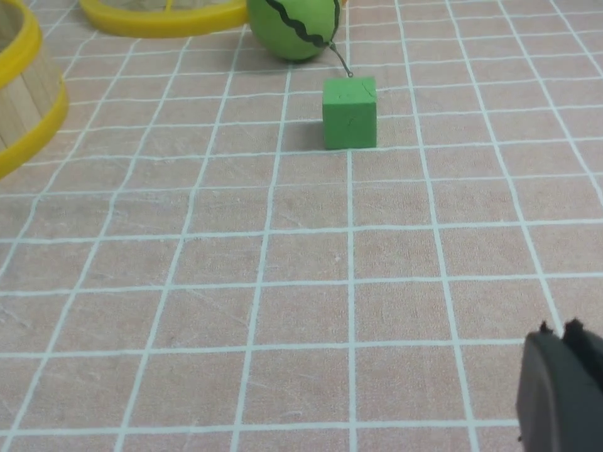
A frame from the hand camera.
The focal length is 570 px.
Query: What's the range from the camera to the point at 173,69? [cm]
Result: Roughly 51.5 centimeters.
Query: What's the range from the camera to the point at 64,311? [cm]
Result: Roughly 31.5 centimeters.
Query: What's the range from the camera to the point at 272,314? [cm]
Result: Roughly 29.9 centimeters.
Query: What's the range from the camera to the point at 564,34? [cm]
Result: Roughly 51.0 centimeters.
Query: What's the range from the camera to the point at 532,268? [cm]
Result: Roughly 30.6 centimeters.
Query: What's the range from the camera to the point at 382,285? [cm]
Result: Roughly 30.7 centimeters.
